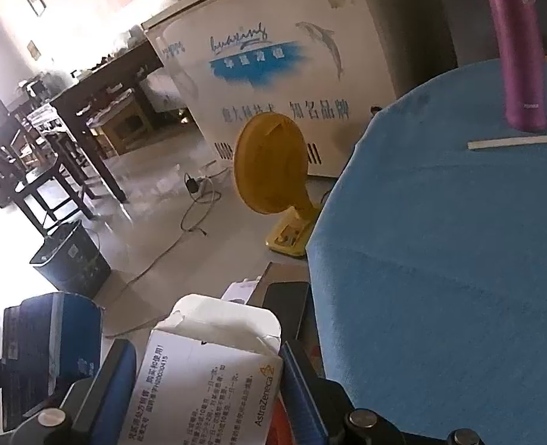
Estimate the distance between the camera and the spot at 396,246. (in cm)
31.1 cm
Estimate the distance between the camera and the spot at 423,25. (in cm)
111.0 cm
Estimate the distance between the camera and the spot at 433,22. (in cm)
117.7 cm
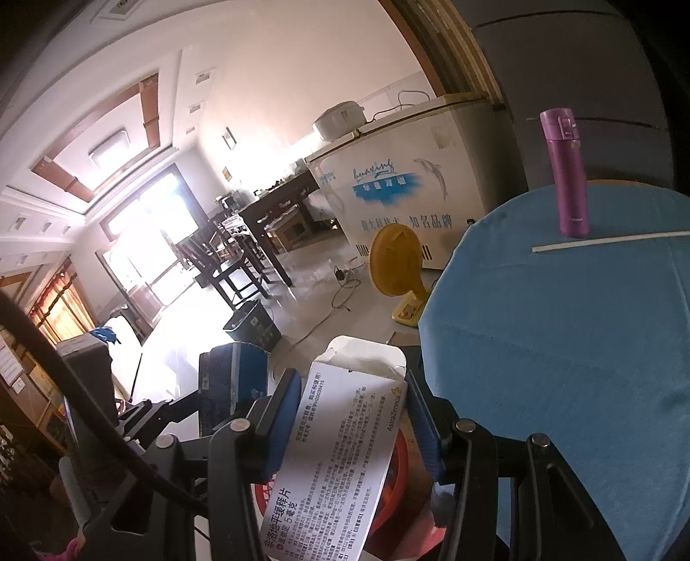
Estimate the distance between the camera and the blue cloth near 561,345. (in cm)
21.9 cm
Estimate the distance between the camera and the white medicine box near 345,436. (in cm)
9.6 cm
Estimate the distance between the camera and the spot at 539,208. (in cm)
42.8 cm
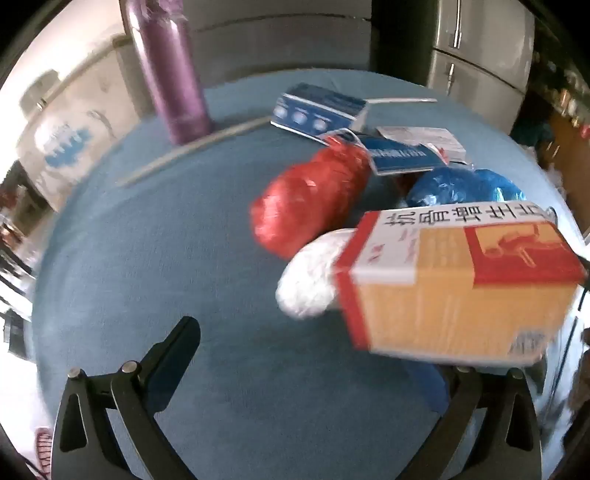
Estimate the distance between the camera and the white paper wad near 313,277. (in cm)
8.2 cm
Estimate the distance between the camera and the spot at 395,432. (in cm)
7.7 cm
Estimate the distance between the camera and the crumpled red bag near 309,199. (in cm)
11.5 cm
